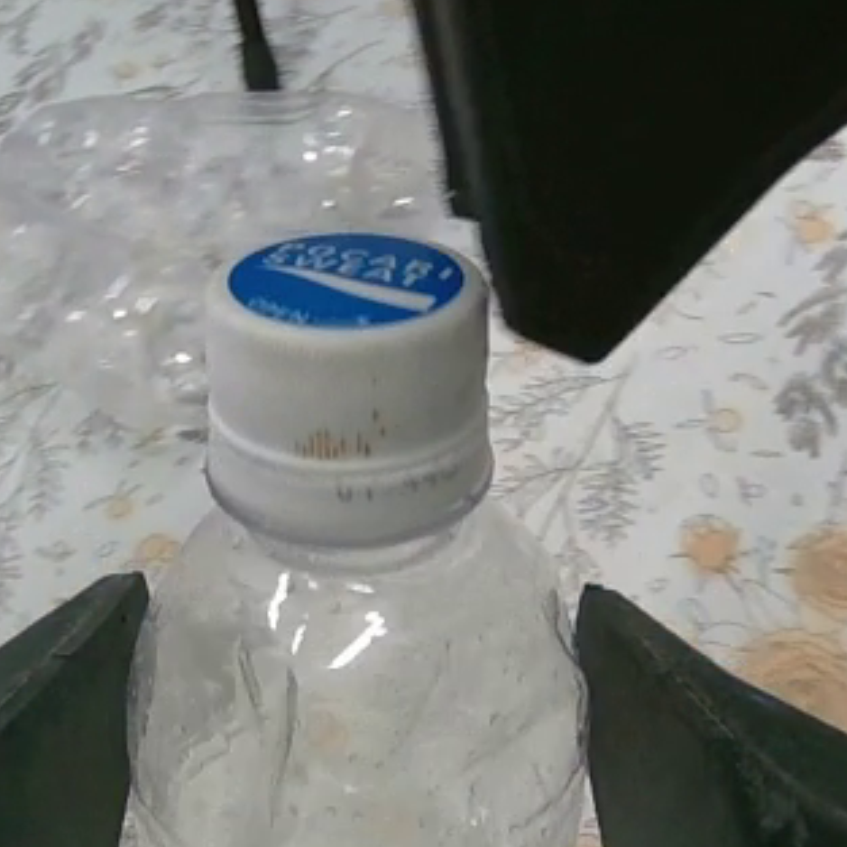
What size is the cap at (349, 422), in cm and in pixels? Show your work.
Physical size ≈ 3.2 cm
Opposite edges: (345, 233), (352, 544)
Size in the image = √((352 - 345)² + (544 - 233)²) = 311 px
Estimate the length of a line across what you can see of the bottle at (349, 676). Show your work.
Physical size ≈ 5.4 cm
Opposite edges: (133, 676), (577, 676)
Size in the image = 577 - 133 = 444 px
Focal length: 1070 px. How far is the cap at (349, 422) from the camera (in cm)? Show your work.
Distance = focal length × physical size / size in the image = 1070 × 3.2 / 311 = 11.0 cm
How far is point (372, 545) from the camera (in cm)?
10.7
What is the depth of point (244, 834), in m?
0.12
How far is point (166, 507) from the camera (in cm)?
39.4
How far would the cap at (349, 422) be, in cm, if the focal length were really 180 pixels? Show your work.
Distance = focal length × physical size / size in the image = 180 × 3.2 / 311 = 1.9 cm
